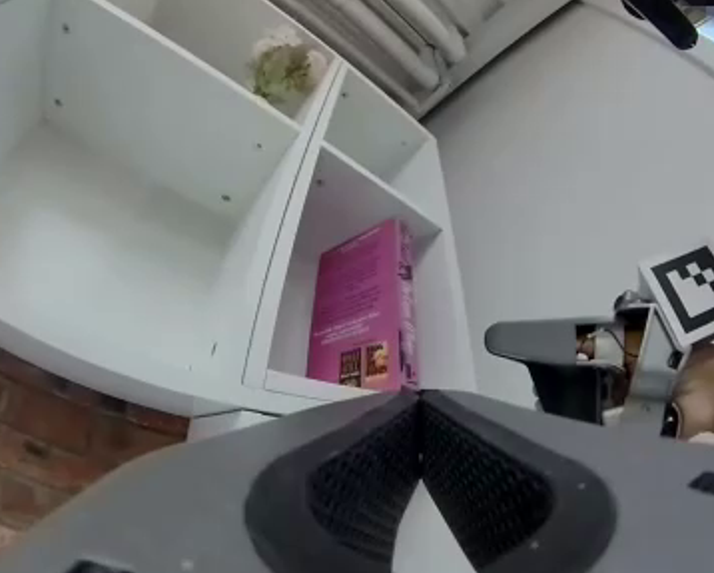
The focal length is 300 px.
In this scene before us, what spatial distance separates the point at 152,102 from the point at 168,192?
17.6cm

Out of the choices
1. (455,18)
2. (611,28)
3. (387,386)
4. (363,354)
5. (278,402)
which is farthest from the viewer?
(455,18)

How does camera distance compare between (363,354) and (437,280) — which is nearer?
(363,354)

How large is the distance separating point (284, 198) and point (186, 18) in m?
0.571

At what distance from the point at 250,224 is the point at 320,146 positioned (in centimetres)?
13.8

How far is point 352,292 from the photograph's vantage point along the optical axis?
42.9cm

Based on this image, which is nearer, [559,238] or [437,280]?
[437,280]

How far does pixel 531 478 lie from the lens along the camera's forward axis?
0.057m

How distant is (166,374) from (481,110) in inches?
56.38

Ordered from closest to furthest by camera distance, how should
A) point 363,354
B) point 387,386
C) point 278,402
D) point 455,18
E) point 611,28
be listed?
point 278,402, point 387,386, point 363,354, point 611,28, point 455,18

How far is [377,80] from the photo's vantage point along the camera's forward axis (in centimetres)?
117.2

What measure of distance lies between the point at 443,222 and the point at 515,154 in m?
0.617

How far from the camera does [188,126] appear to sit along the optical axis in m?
0.375

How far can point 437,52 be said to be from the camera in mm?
1160

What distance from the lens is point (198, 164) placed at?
17.22 inches

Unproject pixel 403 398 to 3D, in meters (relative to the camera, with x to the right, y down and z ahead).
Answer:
(0.016, 0.041, 0.107)

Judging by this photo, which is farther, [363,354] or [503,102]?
[503,102]

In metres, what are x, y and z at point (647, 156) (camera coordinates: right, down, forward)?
(0.726, -0.308, 0.494)

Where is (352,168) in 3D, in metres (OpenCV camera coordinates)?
(-0.011, -0.171, 0.421)

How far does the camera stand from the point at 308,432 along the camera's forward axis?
84 millimetres

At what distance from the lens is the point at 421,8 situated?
2.791ft

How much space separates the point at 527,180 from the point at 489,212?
16.5 cm

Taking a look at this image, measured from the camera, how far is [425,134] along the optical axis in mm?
679
